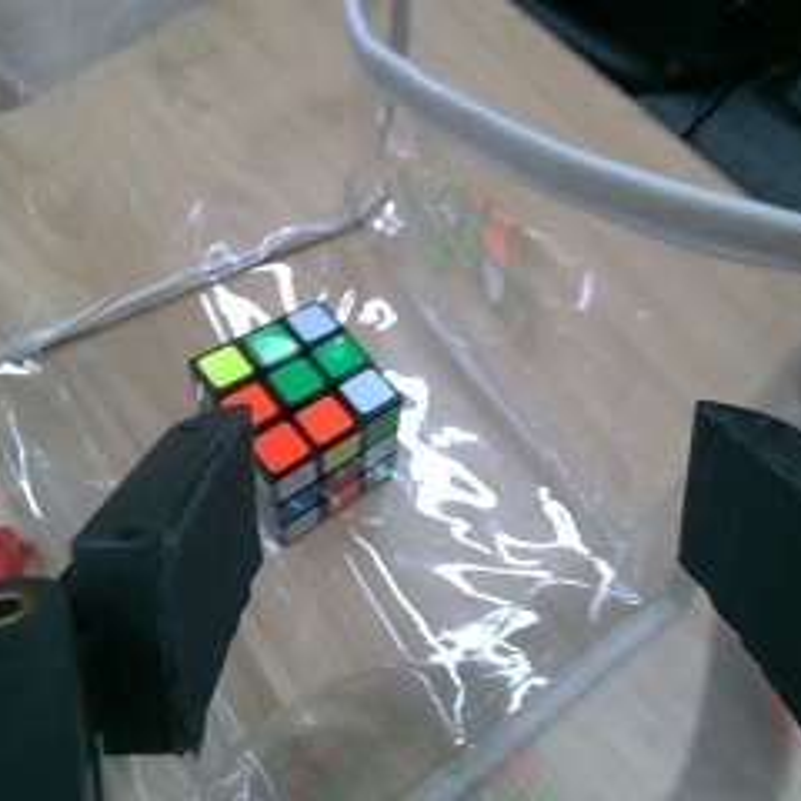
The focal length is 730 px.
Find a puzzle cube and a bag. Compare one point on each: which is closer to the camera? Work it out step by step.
Puzzle cube: pixel (295, 372), depth ≈ 25.2 cm
Bag: pixel (151, 195), depth ≈ 37.1 cm
Depths: 25.2 < 37.1
Closer: puzzle cube
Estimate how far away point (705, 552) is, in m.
0.09
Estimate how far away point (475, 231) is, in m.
0.38
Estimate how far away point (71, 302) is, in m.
0.33
